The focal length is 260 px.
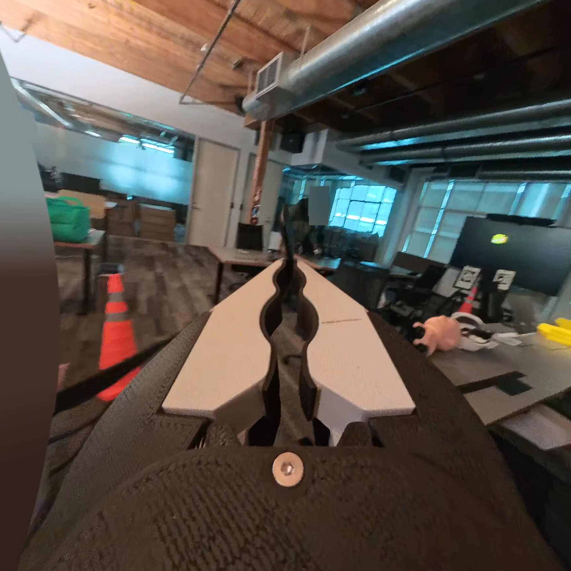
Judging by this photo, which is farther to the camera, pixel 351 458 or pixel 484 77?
pixel 484 77

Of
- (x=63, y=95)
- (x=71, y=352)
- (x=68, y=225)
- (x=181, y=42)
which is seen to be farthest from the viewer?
(x=63, y=95)

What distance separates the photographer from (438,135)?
3.98 meters

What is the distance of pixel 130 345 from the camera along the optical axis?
65.70 inches

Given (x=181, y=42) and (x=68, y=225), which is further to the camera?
(x=181, y=42)

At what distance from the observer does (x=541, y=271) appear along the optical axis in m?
3.87

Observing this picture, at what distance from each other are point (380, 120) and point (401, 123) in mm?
604

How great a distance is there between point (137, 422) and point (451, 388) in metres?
0.08

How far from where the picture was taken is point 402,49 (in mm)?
1974

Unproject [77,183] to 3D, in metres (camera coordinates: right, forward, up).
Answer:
(-1.873, 2.434, 0.911)

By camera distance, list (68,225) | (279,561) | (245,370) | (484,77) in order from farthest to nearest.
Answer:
1. (484,77)
2. (68,225)
3. (245,370)
4. (279,561)

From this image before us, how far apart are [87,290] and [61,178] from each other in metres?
1.01

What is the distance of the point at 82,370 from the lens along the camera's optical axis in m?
1.80

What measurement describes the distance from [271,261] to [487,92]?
3945mm

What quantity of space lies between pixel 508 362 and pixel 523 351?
399 mm

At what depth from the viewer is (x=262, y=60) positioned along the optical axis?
11.957ft

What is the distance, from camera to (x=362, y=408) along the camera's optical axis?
0.06 meters

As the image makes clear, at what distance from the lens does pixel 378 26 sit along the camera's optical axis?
189.2 cm

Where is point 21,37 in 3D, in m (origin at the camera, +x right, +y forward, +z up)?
(-4.147, 4.286, 3.894)

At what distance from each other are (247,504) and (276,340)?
2738mm

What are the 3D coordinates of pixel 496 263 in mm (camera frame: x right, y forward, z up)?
(3579, 4387, 364)

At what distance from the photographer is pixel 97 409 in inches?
60.20

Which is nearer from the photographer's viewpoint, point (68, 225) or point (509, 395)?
point (509, 395)
